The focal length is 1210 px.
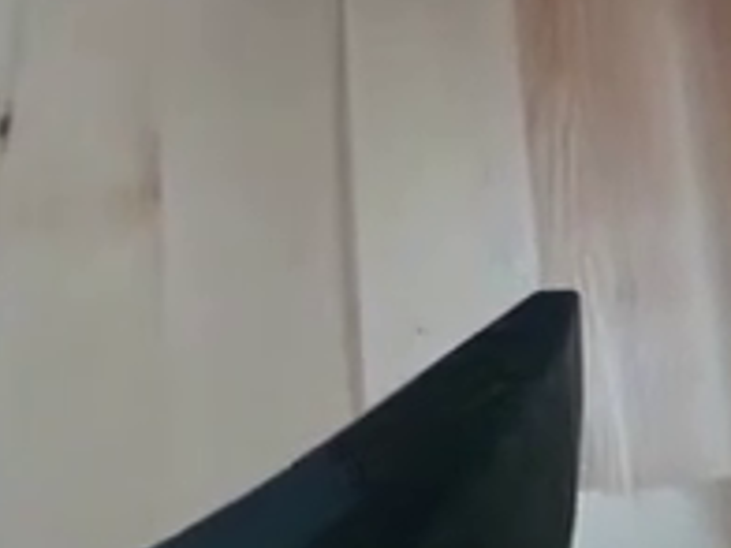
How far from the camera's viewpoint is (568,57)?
0.32 m

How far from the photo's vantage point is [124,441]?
291mm

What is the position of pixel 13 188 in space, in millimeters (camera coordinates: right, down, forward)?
(-77, -21, 303)

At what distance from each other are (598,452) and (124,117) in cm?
13.8

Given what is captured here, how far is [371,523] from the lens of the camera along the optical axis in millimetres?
69

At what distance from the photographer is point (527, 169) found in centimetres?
30.9

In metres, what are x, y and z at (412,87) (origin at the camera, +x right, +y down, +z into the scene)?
(0.012, -0.047, 0.312)

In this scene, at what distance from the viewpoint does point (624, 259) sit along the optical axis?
0.997 feet

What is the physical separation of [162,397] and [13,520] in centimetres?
3.7

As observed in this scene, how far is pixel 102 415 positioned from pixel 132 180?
5.4 cm

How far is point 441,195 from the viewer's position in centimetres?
30.6

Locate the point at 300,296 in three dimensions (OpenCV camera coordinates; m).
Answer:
(-0.014, 0.005, 0.299)

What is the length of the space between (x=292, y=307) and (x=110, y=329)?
0.04 meters

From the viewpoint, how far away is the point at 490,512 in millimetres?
75

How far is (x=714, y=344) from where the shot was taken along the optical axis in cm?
30.0

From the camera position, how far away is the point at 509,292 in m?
0.30
